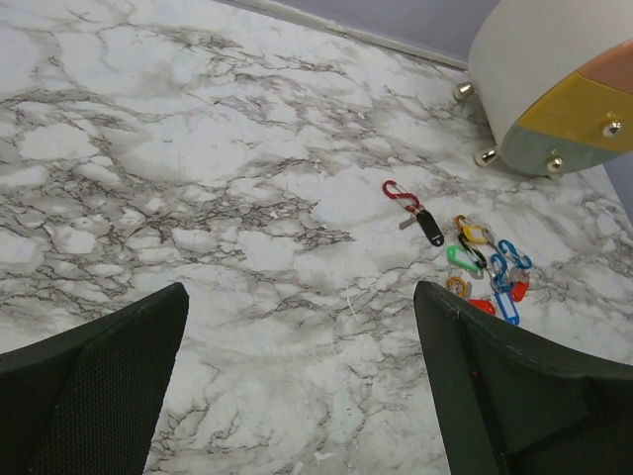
The gap between the jaw tips and the red tag at <519, 291> is about 419 mm.
The lateral move that lines the hand up with the black-tagged key at <425, 218> is 138 mm to the right.
Laterally, the marble lies away from the gripper tips by 106 mm to the left.
In the gripper's forward direction, the gap from the tips to the black-tagged key at <425, 218> measures 242 mm.
